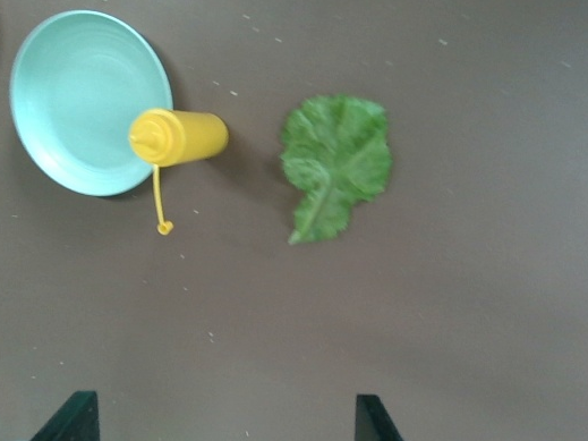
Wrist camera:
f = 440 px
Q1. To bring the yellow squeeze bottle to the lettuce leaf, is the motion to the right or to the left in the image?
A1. right

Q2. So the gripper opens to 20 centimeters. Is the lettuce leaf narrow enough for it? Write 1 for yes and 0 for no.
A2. 1

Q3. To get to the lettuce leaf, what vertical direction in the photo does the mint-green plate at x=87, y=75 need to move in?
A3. down

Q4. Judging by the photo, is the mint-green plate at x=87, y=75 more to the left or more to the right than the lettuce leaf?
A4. left

